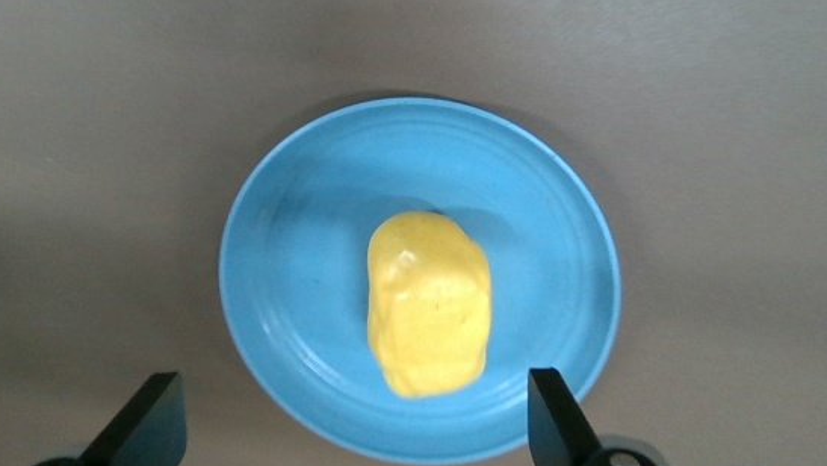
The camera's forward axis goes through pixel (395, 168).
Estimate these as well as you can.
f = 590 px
<question>camera frame is x right, y down, z forward. where is the yellow potato, in centimeters?</question>
<answer>(1.6, 5.3, 26.5)</answer>
